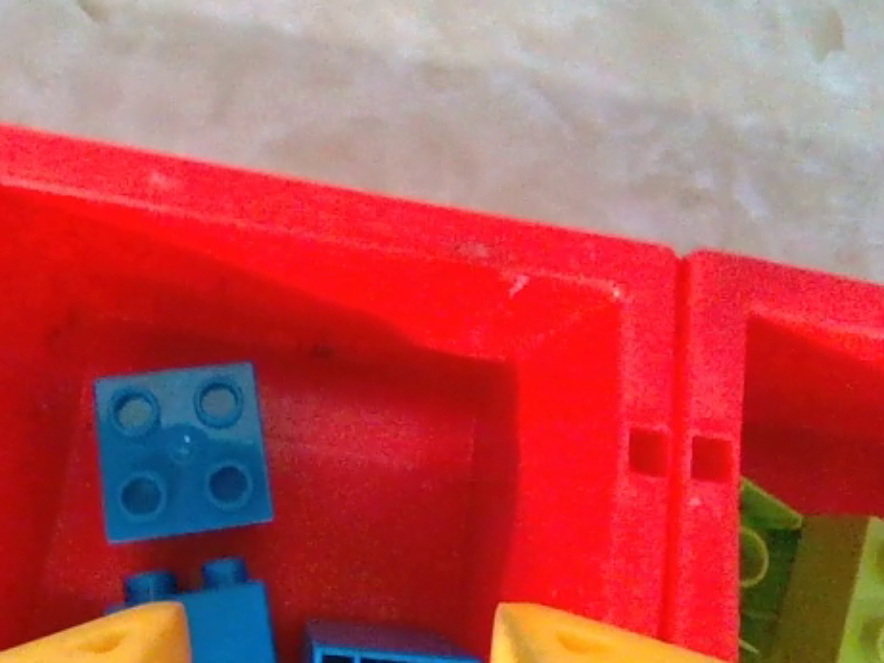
Scanning the photo bottom row first and moving up, which gets encountered earlier, the blue lego near (181, 445) or the green lego near (863, 631)?
Answer: the green lego
From the viewpoint of someone facing the lens, which side is the green lego near (863, 631) on when compared to the blue lego near (181, 445), left or right?
Answer: left
A lid slides in horizontally and hides the blue brick near (229, 608) only after hiding the green lego near (863, 631). From which side of the image does it enter: right or left?
Answer: right
Which has less clearance from the photo's bottom edge, the blue lego near (181, 445) or the blue brick near (229, 608)?
Answer: the blue brick
